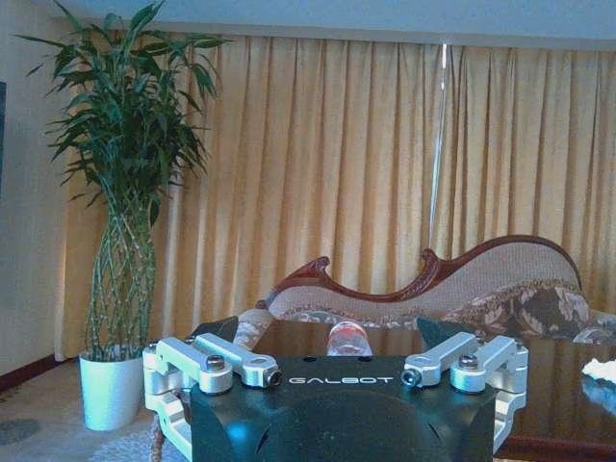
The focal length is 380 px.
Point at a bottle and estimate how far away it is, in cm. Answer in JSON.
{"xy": [348, 339], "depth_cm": 55.9}
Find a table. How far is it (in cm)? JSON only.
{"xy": [539, 385], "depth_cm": 56.3}
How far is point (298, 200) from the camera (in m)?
2.56
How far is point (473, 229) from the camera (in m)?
2.55
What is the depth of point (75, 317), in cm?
260.1
